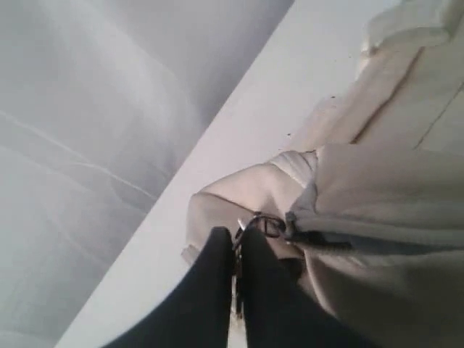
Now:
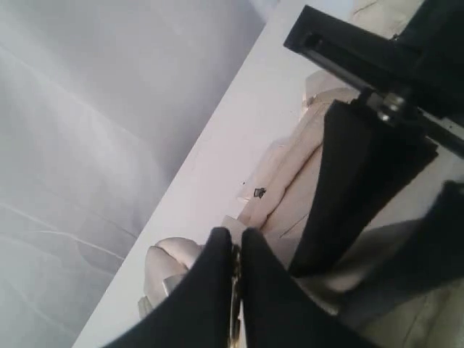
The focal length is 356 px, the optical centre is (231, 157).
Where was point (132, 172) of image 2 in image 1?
[167, 111]
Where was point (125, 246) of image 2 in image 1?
[157, 185]
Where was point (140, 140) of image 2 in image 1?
[177, 77]
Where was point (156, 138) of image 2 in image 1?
[195, 77]
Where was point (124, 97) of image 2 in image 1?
[163, 27]
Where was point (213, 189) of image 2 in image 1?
[253, 135]
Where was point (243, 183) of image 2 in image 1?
[289, 134]
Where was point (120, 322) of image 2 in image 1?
[150, 260]
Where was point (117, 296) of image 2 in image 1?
[148, 234]
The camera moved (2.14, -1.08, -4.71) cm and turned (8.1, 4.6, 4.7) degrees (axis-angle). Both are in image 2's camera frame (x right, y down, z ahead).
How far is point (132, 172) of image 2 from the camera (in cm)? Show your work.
Same point in image 1: (167, 111)
Lens distortion: small
With the camera's turn undone = (167, 111) rotated by (-8.1, -4.6, -4.7) degrees = (136, 168)
Parallax in x = 136 - 132 = 4 px, too small to triangulate
Depth by eye: about 75.3 cm
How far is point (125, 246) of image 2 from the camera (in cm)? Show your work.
Same point in image 1: (157, 185)
Lens distortion: small
With the camera's turn undone = (157, 185) rotated by (-8.1, -4.6, -4.7) degrees = (129, 245)
Parallax in x = 129 - 125 = 4 px, too small to triangulate
Depth by eye: about 76.8 cm
